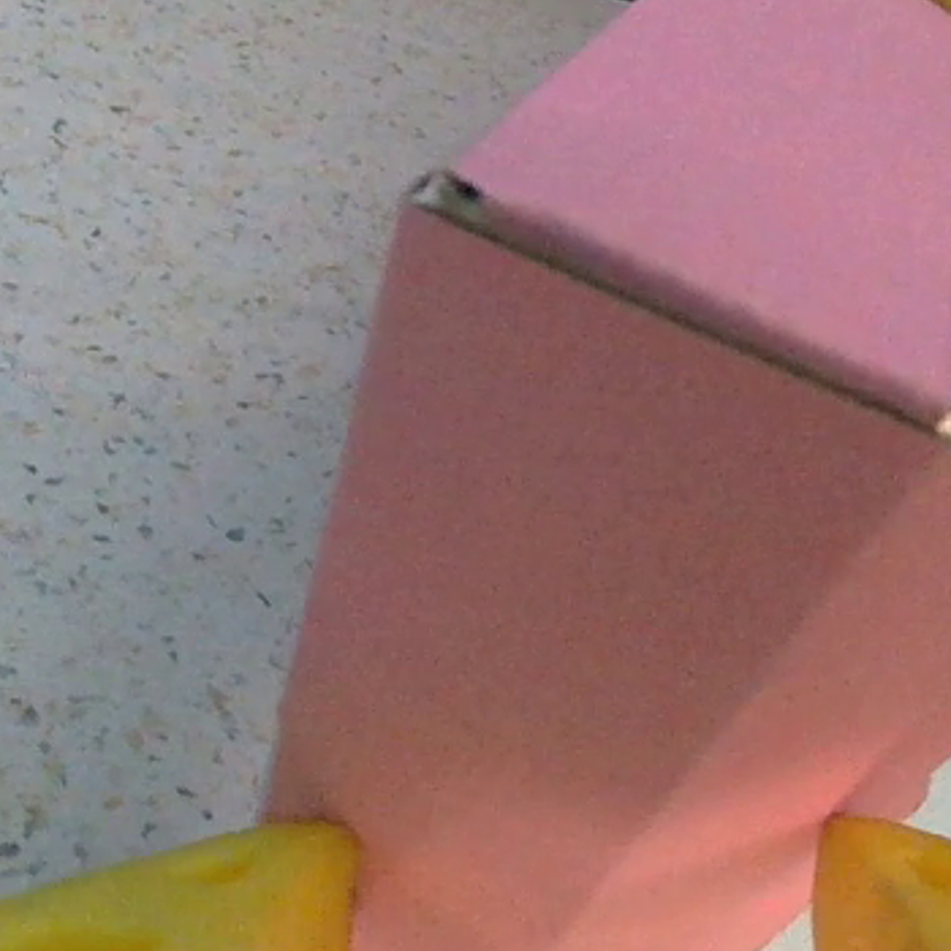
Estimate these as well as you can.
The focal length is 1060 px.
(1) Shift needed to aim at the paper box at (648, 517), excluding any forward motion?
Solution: right: 4 mm, up: 45 mm
